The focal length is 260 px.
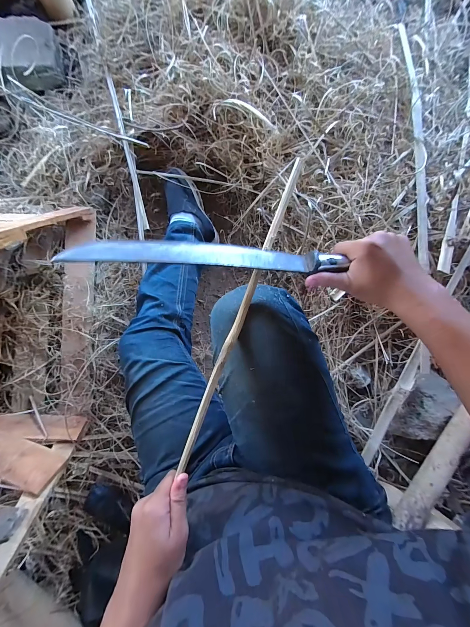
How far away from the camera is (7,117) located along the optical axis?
84.2cm

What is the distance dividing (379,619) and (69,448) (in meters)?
0.65

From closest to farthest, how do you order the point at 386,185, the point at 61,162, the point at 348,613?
the point at 348,613
the point at 386,185
the point at 61,162

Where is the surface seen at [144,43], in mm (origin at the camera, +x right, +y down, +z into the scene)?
(-261, -782, 746)

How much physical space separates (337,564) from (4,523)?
0.59m

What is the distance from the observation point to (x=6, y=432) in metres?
0.61

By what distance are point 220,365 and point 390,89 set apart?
89.7 centimetres

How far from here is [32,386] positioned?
2.212ft

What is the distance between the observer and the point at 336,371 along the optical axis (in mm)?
676

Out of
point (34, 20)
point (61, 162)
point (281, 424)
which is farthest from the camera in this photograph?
point (34, 20)

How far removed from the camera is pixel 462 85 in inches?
33.53

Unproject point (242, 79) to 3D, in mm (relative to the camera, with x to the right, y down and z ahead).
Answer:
(21, -626, 687)

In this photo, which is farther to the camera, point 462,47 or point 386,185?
point 462,47

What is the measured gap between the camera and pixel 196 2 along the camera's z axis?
721 millimetres

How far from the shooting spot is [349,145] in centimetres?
67.3

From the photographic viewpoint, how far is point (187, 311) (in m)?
0.63

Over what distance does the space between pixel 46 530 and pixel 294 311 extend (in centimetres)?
82.5

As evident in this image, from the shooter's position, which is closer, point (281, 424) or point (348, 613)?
point (348, 613)

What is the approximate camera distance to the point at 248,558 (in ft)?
0.87

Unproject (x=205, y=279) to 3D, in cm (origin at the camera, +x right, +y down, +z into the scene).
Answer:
(-9.0, -10.4, 78.9)

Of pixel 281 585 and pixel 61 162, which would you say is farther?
pixel 61 162

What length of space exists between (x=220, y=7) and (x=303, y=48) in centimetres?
24.1

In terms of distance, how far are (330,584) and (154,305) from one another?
0.51 metres
